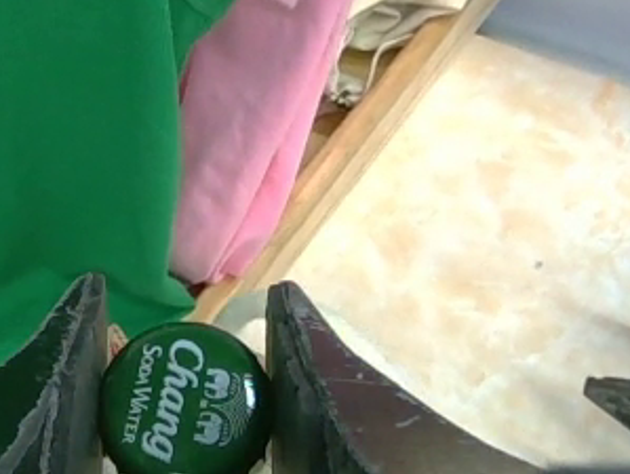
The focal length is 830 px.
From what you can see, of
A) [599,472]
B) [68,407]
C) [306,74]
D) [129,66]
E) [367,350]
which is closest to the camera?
[599,472]

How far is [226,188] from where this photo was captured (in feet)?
1.304

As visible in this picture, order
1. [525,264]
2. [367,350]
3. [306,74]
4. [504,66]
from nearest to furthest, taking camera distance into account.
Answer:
1. [306,74]
2. [367,350]
3. [525,264]
4. [504,66]

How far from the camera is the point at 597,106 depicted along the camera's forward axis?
0.599m

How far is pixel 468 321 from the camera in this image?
0.508 meters

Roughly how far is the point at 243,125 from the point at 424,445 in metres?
0.313

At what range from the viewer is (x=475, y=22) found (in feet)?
2.029

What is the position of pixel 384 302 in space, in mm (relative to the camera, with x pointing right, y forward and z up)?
(40, 514, -39)

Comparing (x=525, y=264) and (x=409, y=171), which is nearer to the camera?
(x=525, y=264)

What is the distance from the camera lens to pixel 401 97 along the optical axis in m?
0.550

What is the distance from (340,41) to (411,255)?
0.196 metres

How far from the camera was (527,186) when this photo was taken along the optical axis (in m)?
0.562

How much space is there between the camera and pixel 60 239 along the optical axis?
432 mm

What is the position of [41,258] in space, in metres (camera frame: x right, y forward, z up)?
(-0.159, 0.462, -0.013)

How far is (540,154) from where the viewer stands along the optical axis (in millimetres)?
576

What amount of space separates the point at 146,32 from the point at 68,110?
0.184ft

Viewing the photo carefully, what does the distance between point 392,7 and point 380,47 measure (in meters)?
0.028

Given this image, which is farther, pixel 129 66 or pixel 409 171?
pixel 409 171

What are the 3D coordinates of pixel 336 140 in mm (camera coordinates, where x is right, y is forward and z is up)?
(12, 516, 60)

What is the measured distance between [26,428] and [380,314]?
432mm

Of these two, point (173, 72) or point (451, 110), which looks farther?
point (451, 110)

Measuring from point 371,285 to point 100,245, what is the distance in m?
0.184

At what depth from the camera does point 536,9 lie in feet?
2.195
